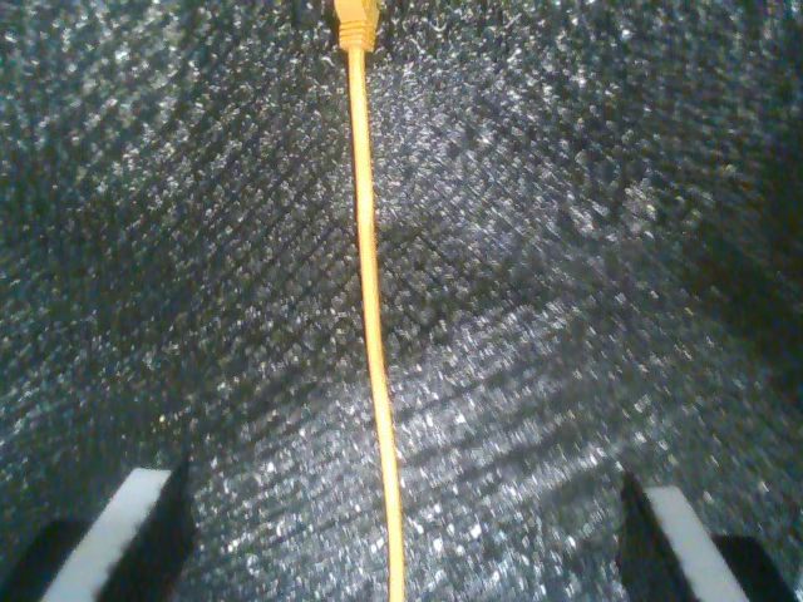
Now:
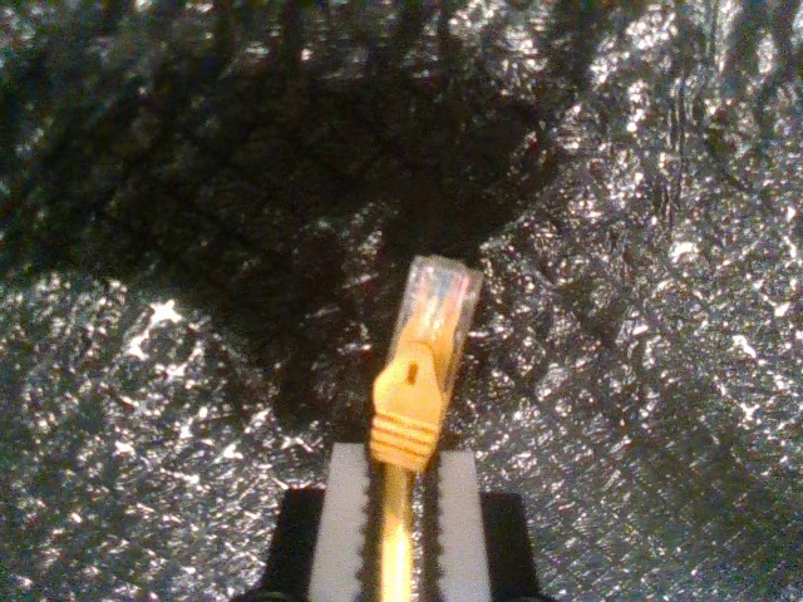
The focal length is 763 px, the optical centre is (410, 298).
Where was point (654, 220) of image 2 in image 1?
out of view
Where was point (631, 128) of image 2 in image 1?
out of view
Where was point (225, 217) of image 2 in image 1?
out of view
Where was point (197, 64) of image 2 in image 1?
out of view
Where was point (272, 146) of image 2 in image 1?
out of view
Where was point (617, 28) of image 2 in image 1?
out of view
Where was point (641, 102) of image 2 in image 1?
out of view
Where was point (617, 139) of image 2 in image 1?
out of view
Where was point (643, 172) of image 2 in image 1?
out of view
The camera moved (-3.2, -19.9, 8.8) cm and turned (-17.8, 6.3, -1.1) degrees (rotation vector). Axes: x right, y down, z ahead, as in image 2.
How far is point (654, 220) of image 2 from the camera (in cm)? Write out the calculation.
Match in image 1: out of view, so can't triangulate
Depth by eye ≈ 14.3 cm
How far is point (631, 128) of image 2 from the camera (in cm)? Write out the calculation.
Match in image 1: out of view, so can't triangulate
Depth by eye ≈ 13.3 cm
